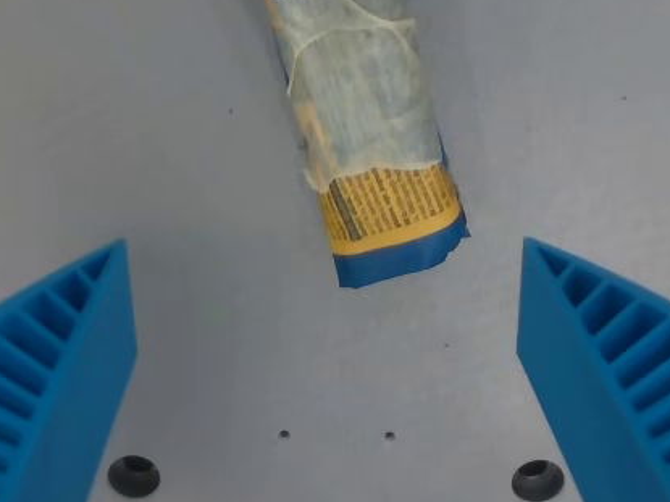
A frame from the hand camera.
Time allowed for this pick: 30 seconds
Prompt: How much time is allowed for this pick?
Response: 30 seconds

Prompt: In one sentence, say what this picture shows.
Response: A flat packet-like item with a whitish covering, a yellow printed section and a blue end lies on a plain grey surface, with blue gripper fingers at the sides of the view.

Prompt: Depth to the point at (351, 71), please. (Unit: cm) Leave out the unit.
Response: 25.5

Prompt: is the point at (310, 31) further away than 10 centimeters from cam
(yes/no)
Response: yes

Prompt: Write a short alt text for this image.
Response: Blue gripper fingers over a grey surface with a yellow and blue printed packet-like item.

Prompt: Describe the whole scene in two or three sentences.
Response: The camera looks down at a mostly bare grey surface. A flat item runs in from the top edge, with a pale, wrinkled covering, a yellow area of dark print and a blue end. Two blue ribbed gripper fingers reach in from the left and right, and there are a few dark round spots near the bottom.

